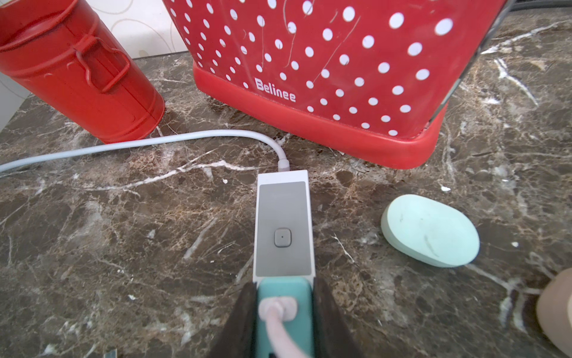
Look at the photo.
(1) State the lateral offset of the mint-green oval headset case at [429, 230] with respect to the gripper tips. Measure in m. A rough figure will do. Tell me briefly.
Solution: Estimate: 0.10 meters right.
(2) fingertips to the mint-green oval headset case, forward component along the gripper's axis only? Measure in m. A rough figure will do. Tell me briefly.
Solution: Approximately 0.05 meters.
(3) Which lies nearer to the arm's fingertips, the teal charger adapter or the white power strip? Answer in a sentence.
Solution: That's the teal charger adapter.
